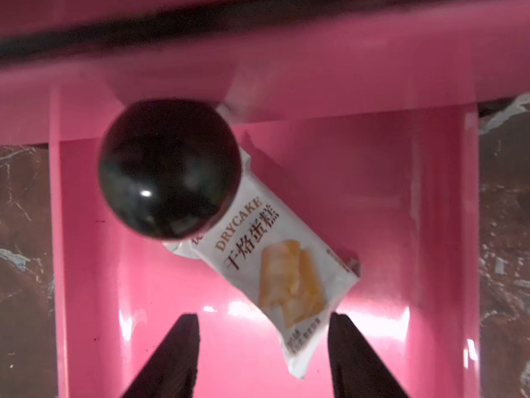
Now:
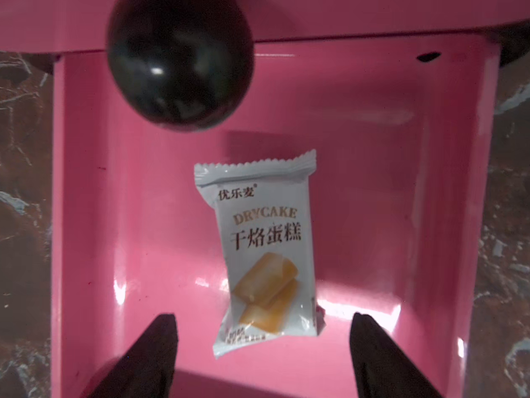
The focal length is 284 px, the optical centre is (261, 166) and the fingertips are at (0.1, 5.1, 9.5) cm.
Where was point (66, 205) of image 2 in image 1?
[67, 266]
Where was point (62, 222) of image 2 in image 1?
[64, 282]
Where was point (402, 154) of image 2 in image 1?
[396, 179]
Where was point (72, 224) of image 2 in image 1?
[74, 284]
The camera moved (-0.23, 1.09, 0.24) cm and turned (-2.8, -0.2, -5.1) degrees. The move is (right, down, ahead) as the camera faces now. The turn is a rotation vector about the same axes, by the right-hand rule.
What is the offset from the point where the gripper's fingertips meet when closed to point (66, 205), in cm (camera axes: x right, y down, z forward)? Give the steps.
Match in image 1: (67, 266)
Lens distortion: small, but non-square pixels can throw off triangulation
Estimated depth ≈ 13.1 cm
Right of the camera = (x − centre x) × depth / focal length = (66 − 261) × 13.1 / 284 = -9.0 cm
Down from the camera = (y − centre y) × depth / focal length = (205 − 166) × 13.1 / 284 = 1.8 cm
From the fingertips = (right, down, depth) − fingertips = (-9.0, 1.8, 13.1) − (0.1, 5.1, 9.5) = (-9.1, -3.3, 3.6) cm
If I closed now, would that point be between the fingertips? no
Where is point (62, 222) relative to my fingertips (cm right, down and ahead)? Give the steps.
Match in image 1: (64, 282)
Lens distortion: small, but non-square pixels can throw off triangulation
Estimated depth ≈ 13.0 cm
Right of the camera ≈ -9.1 cm
Down from the camera ≈ 2.4 cm
From the fingertips = (right, down, depth) − fingertips = (-9.1, 2.4, 13.0) − (0.1, 5.1, 9.5) = (-9.2, -2.7, 3.5) cm
If I closed now, would that point be between the fingertips? no
